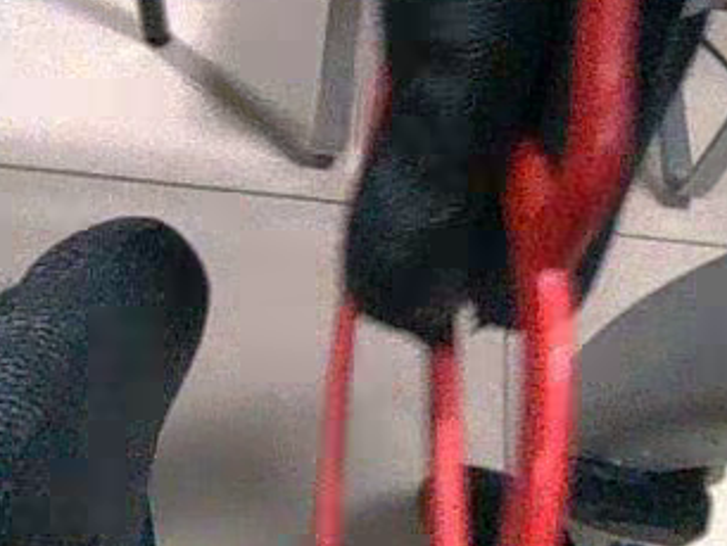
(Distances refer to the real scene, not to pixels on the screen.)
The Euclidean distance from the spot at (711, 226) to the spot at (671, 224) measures 4 cm.
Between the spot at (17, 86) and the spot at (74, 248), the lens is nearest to the spot at (74, 248).
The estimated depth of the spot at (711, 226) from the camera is 95 cm.
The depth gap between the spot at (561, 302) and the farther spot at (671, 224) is 86 cm.
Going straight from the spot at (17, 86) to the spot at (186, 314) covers 92 cm.
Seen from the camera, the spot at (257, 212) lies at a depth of 91 cm.
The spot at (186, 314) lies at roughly 10 cm from the camera.
